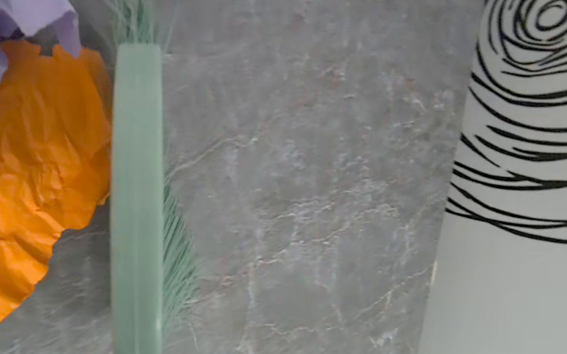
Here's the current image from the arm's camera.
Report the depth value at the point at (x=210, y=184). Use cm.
Approximately 21.6 centimetres.
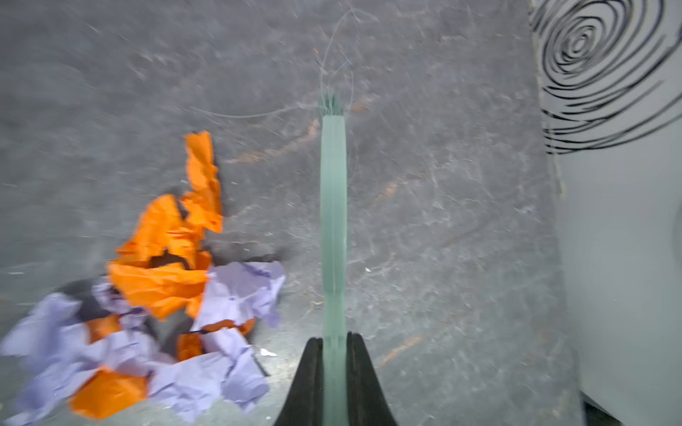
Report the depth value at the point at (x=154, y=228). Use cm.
Approximately 22.1 centimetres.
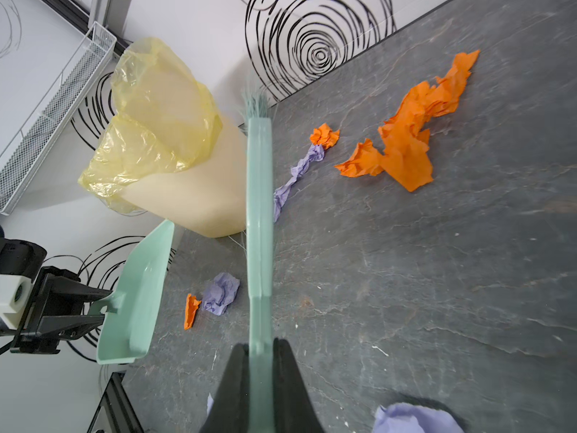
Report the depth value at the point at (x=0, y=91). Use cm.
Approximately 45.2 centimetres.
